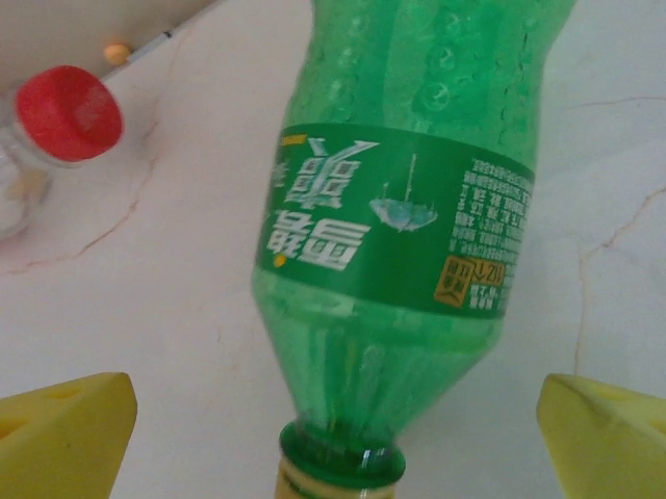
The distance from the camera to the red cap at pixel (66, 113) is 130 mm.
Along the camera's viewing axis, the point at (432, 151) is 73 mm out.
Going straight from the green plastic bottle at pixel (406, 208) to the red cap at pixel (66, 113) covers 119 mm.
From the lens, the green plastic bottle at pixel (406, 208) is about 73 mm away.
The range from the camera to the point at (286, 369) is 90 mm.
